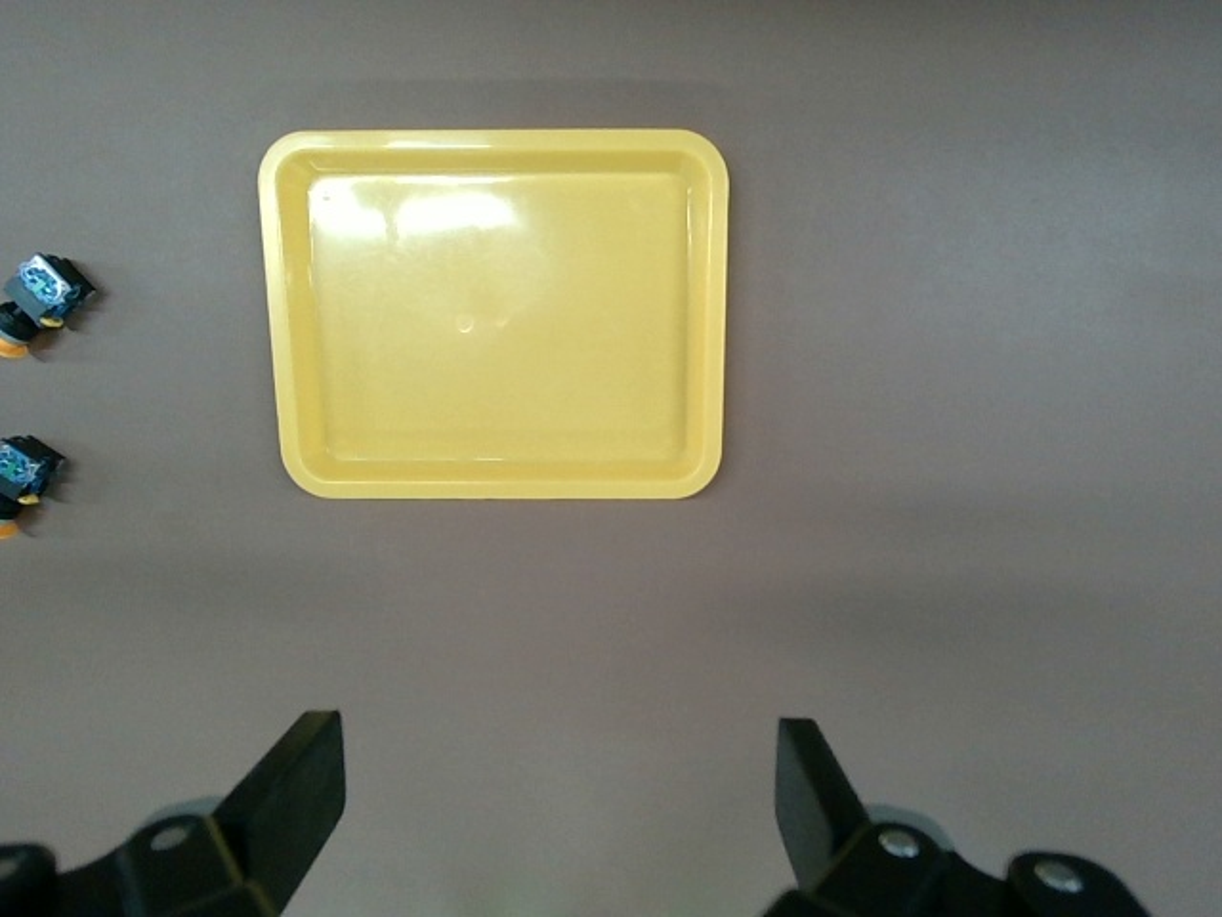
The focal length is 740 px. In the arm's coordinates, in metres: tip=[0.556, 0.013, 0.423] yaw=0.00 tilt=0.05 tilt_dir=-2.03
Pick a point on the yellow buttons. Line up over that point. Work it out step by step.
Yellow buttons: pixel (493, 316)
Going straight down, the gripper lands at: (608, 449)
Error right in the image ≈ -0.088 m
Error up in the image ≈ 0.105 m
Image right, in the arm's axes = (cos(yaw), sin(yaw)) = (cos(0.00), sin(0.00)) = (1.000, 0.000)
Image up, in the arm's axes = (-sin(yaw), cos(yaw)) = (0.000, 1.000)
Move = error right * image right + error up * image up = -0.088 * (1.000, 0.000) + 0.105 * (0.000, 1.000) = (-0.088, 0.105) m
Target = tip + move = (0.556, 0.013) + (-0.088, 0.105) = (0.468, 0.118) m
Distance to move = sqrt((-0.088)^2 + 0.105^2) = 0.137 m
Lined up before the move (within 0.02 m)? 0.137 >= 0.02, so no
